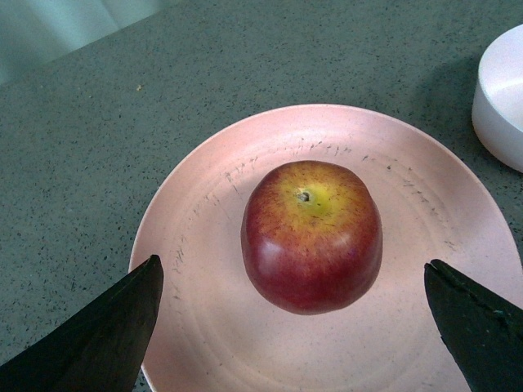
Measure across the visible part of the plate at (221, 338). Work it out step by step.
Actual size ≈ 22.3 cm
Edge pixels: (133, 248), (516, 248)
Size in the image = 516 - 133 = 383 px
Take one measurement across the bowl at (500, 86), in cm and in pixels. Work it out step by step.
Actual size ≈ 8.5 cm
Edge pixels: (497, 38), (497, 158)
Size in the image = 158 - 38 = 120 px
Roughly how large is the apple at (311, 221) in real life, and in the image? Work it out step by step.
Actual size ≈ 7.7 cm
Edge pixels: (311, 161), (311, 314)
Size in the image = 314 - 161 = 153 px
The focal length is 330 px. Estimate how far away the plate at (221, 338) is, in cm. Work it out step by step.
Distance = focal length × actual size / size in the image = 330 × 22.3 / 383 = 19.2 cm
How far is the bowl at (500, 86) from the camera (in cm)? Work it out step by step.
Distance = focal length × actual size / size in the image = 330 × 8.5 / 120 = 23.4 cm
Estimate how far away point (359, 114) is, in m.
0.24
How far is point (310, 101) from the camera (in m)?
0.29
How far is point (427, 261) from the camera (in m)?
0.20
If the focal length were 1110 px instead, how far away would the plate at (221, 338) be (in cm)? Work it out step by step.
Distance = focal length × actual size / size in the image = 1110 × 22.3 / 383 = 64.6 cm
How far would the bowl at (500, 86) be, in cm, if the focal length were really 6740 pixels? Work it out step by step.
Distance = focal length × actual size / size in the image = 6740 × 8.5 / 120 = 477.4 cm
